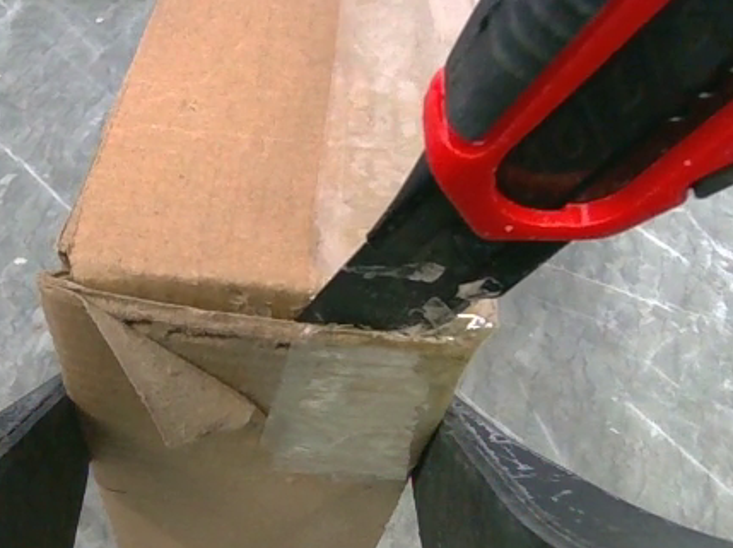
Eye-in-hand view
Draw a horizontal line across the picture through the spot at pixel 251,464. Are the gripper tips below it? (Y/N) N
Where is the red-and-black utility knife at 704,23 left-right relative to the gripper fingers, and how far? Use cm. 4.1 centimeters right
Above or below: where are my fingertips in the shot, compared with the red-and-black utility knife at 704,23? below
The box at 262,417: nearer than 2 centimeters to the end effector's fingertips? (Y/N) N
